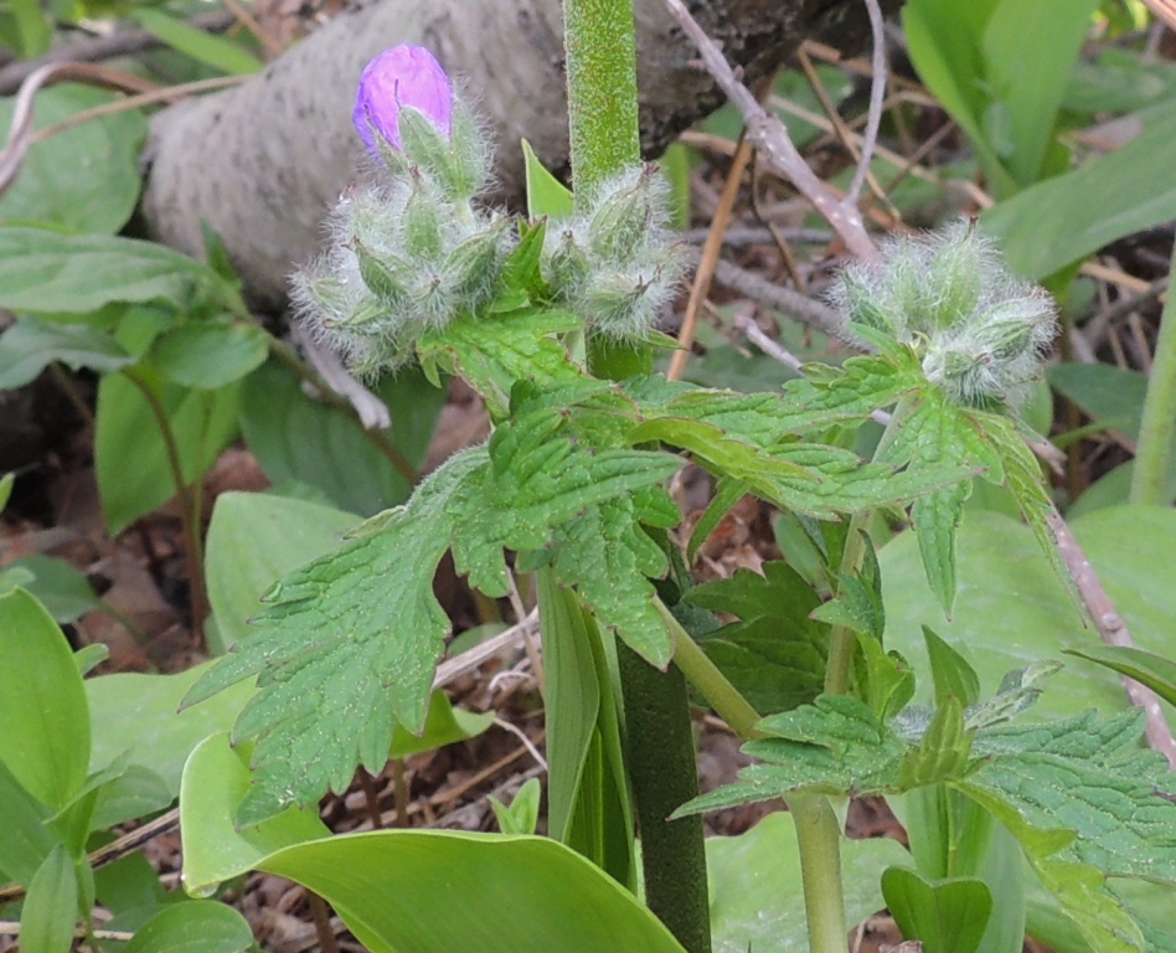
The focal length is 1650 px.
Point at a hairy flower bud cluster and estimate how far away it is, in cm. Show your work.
Position in the image: (407, 220)
Edge pixels: (375, 371), (432, 56)
Size in the image = √((432 − 375)² + (371 − 56)²) = 320 px
Physical size ≈ 4.1 cm
Distance = focal length × physical size / size in the image = 1650 × 4.1 / 320 = 21.1 cm
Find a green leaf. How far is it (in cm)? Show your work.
Position in the image: (344, 652)
Edge pixels: (243, 823), (474, 451)
Size in the image = √((474 − 243)² + (823 − 451)²) = 438 px
Physical size ≈ 5.1 cm
Distance = focal length × physical size / size in the image = 1650 × 5.1 / 438 = 19.2 cm
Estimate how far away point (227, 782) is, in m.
0.223
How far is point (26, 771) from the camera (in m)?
0.256
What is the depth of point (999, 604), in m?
0.288
